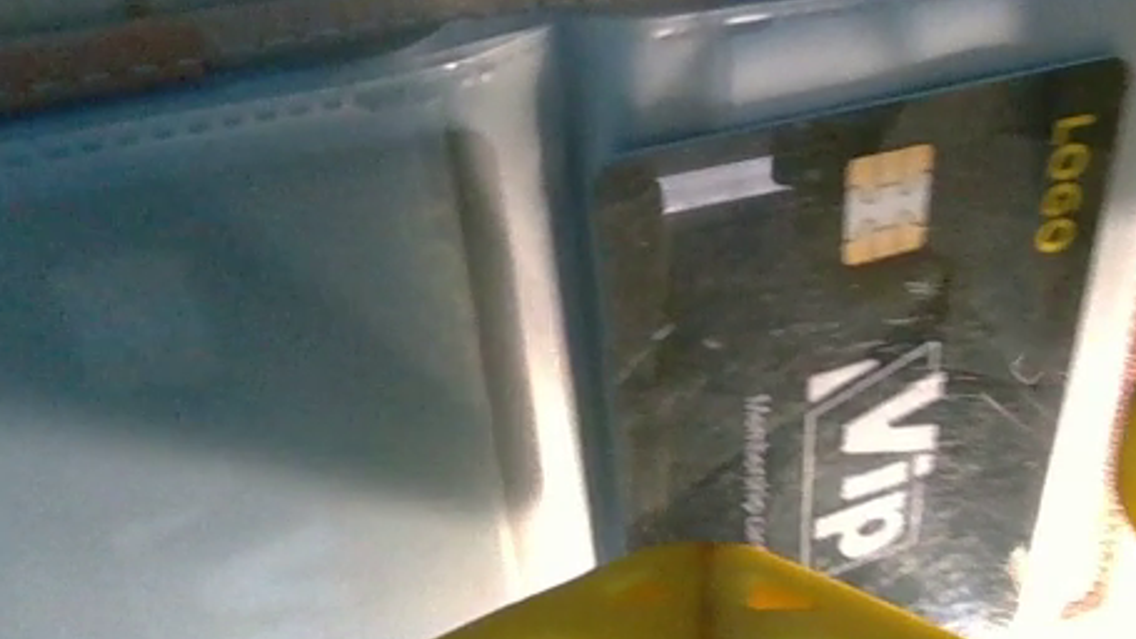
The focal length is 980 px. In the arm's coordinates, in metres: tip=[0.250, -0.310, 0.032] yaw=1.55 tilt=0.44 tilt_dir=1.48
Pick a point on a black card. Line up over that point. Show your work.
Black card: at (890, 343)
Spot straight below the gripper: (671, 544)
Error right in the image ≈ 0.024 m
Error up in the image ≈ 0.019 m
Image right, in the arm's axes = (cos(yaw), sin(yaw)) = (cos(1.55), sin(1.55)) = (0.021, 1.000)
Image up, in the arm's axes = (-sin(yaw), cos(yaw)) = (-1.000, 0.021)
Move = error right × image right + error up × image up = 0.024 × (0.021, 1.000) + 0.019 × (-1.000, 0.021) = (-0.018, 0.024) m
New position = tip + move = (0.250, -0.310) + (-0.018, 0.024) = (0.232, -0.286) m
Distance to move = √((-0.018)² + 0.024²) = 0.030 m
Lined up already (within 0.02 m)? 0.030 ≥ 0.02, so no
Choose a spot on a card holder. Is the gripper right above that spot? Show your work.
Card holder: at (215, 393)
Spot straight below the gripper: (671, 544)
Error right in the image ≈ -0.036 m
Error up in the image ≈ 0.031 m
Image right, in the arm's axes = (cos(yaw), sin(yaw)) = (cos(1.55), sin(1.55)) = (0.021, 1.000)
Image up, in the arm's axes = (-sin(yaw), cos(yaw)) = (-1.000, 0.021)
Move = error right × image right + error up × image up = -0.036 × (0.021, 1.000) + 0.031 × (-1.000, 0.021) = (-0.032, -0.035) m
New position = tip + move = (0.250, -0.310) + (-0.032, -0.035) = (0.218, -0.345) m
Distance to move = √((-0.032)² + (-0.035)²) = 0.047 m
Lined up (within 0.02 m)? 0.047 ≥ 0.02, so no
